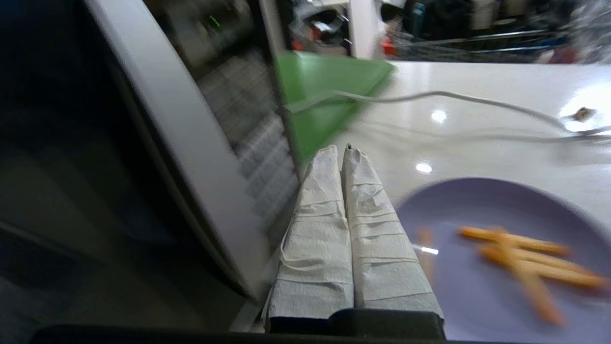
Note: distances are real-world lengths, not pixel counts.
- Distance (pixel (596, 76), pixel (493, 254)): 42.5cm
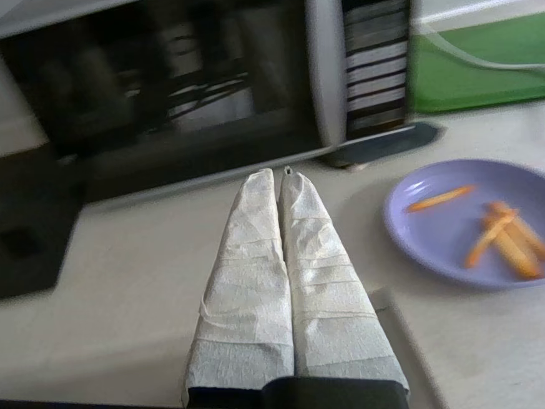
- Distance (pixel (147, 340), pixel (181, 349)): 4.5cm
